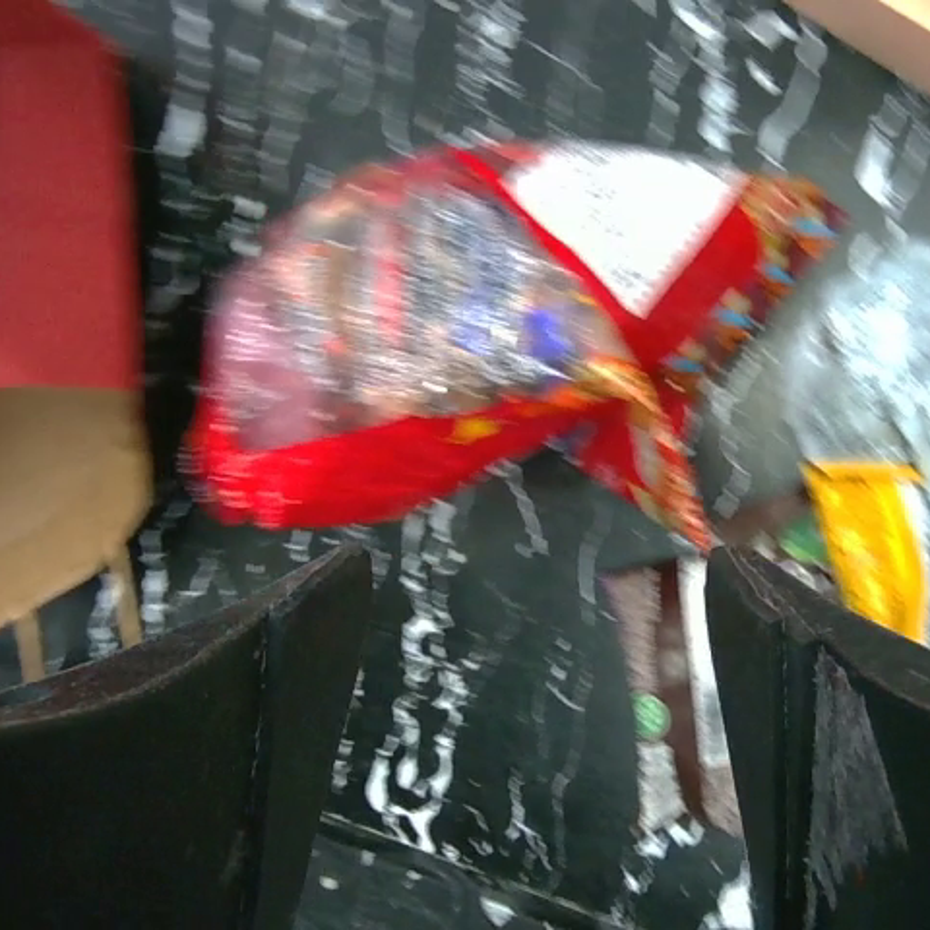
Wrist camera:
[request] Suppose the red packet seen at (465, 349) was accidentally set down in the yellow bar's spot. To return it, should it go left or right in this view?
[reply] left
[request] To centre the yellow bar in the next shot, should the wrist yaw right or left?
[reply] right
